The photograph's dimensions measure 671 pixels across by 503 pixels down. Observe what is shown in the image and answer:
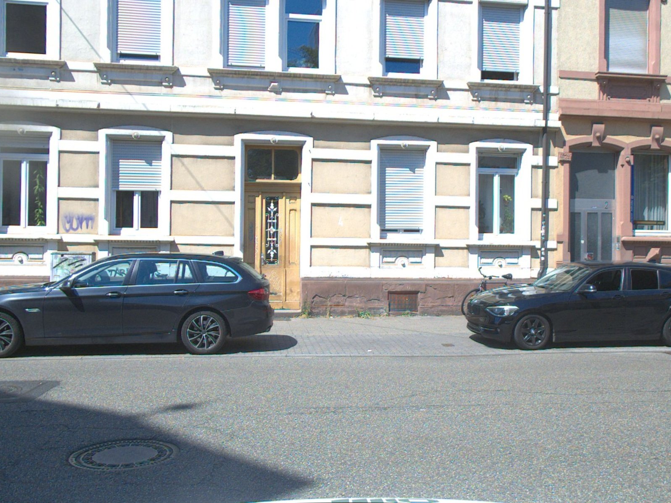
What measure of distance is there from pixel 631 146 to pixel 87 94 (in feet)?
41.7

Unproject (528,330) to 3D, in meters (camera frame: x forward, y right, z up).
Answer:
(11.11, 3.18, -1.24)

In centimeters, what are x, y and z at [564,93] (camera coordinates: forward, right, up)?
(1615, 550, 363)

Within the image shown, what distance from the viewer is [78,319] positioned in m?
10.1

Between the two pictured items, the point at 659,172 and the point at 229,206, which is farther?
the point at 659,172

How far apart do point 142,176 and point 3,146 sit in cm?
295

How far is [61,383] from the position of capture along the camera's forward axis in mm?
7880

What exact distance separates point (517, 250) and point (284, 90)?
652 centimetres

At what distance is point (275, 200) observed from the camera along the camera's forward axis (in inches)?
615

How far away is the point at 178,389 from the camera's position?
7568 mm

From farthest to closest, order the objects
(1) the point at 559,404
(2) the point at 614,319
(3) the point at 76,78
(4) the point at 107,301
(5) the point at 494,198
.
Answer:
(5) the point at 494,198, (3) the point at 76,78, (2) the point at 614,319, (4) the point at 107,301, (1) the point at 559,404

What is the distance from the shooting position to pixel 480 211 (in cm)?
1632

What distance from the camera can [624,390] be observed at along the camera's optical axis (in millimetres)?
7421

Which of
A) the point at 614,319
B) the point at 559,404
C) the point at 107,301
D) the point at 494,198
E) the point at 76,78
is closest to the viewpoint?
the point at 559,404

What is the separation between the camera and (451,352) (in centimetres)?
1095

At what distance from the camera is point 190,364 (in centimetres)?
944

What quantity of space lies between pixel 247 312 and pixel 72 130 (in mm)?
6955

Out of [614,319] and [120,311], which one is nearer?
[120,311]

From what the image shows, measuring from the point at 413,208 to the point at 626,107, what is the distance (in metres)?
5.77

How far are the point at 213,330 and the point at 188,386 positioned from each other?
2756 mm

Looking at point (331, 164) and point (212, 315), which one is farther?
point (331, 164)

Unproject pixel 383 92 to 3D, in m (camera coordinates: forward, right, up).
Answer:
(15.57, 1.09, 3.50)

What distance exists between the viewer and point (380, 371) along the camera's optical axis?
8.85 metres
